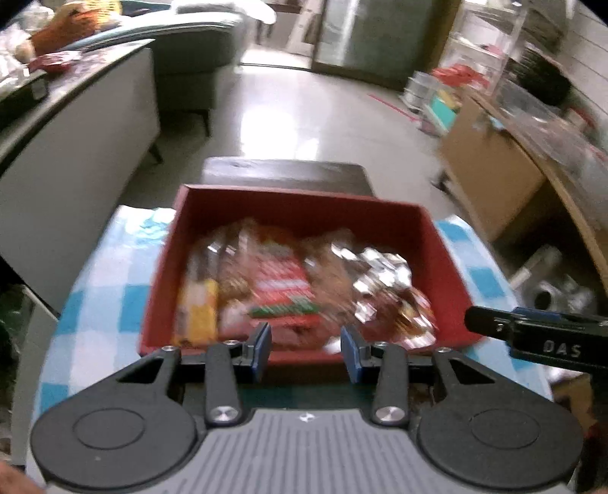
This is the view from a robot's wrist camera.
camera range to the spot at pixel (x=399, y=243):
35.1cm
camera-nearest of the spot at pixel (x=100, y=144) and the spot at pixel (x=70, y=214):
the spot at pixel (x=70, y=214)
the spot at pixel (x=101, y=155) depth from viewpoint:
40.7cm
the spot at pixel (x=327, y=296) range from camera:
25.4cm
